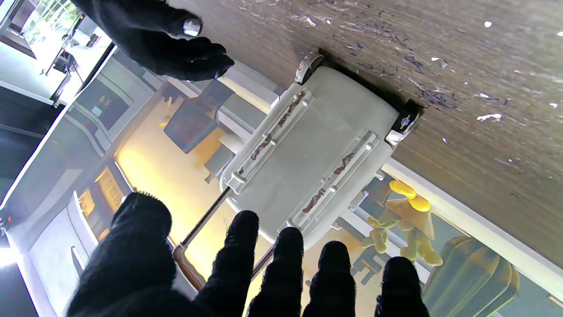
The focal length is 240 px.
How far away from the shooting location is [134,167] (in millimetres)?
806

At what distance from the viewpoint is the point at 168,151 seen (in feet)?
2.545

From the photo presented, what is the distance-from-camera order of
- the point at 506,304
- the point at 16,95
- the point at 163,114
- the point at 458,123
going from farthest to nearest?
the point at 16,95 > the point at 163,114 > the point at 506,304 > the point at 458,123

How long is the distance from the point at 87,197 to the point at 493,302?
114.8 centimetres

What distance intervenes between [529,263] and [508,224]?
0.095 metres

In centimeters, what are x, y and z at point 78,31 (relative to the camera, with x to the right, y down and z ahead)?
(-150.3, -107.7, 183.3)

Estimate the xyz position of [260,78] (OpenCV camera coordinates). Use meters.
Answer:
(-0.038, -0.279, 0.727)

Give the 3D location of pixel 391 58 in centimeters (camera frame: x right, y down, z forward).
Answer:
(13.6, -12.9, 27.4)

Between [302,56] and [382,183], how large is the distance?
32.1 centimetres

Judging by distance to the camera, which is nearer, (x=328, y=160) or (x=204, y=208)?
(x=328, y=160)

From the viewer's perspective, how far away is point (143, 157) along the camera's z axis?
803mm

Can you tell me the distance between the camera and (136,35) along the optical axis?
0.251 meters

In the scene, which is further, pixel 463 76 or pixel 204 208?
pixel 204 208

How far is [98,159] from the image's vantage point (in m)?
0.878

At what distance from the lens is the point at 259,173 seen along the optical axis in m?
0.373

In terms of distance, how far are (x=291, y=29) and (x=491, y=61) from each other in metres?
0.277

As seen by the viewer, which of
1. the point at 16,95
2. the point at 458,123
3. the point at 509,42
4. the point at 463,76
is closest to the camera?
the point at 509,42

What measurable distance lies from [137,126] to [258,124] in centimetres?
47.4

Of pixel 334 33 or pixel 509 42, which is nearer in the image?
pixel 509 42

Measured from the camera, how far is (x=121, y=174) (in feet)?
2.681

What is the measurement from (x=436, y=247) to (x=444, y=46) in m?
0.418

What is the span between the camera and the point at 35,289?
0.820 meters

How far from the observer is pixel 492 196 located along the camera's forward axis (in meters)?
0.369
